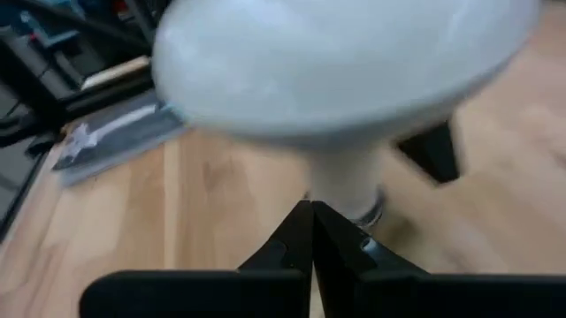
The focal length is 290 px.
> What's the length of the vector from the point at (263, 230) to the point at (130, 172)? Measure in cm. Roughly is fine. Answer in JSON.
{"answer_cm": 19}
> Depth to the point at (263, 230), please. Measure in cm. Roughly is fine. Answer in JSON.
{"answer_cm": 22}
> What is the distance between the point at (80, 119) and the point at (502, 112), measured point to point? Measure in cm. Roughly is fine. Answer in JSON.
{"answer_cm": 55}
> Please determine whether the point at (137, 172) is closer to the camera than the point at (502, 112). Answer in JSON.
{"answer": false}
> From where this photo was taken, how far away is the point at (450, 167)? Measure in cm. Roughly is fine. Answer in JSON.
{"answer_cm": 15}
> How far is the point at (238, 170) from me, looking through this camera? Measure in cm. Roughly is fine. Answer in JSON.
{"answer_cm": 28}
